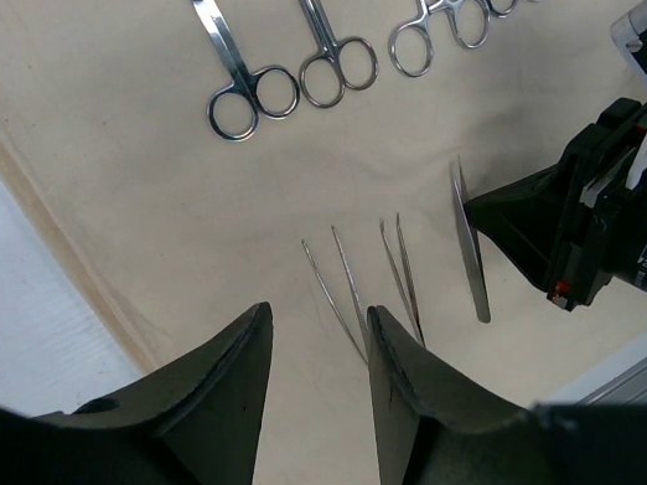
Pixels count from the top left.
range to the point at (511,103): 324 millimeters
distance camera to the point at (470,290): 357 millimeters
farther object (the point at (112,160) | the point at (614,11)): The point at (614,11)
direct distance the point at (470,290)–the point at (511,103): 134 millimeters
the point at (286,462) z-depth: 345 millimeters
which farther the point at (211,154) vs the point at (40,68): The point at (211,154)
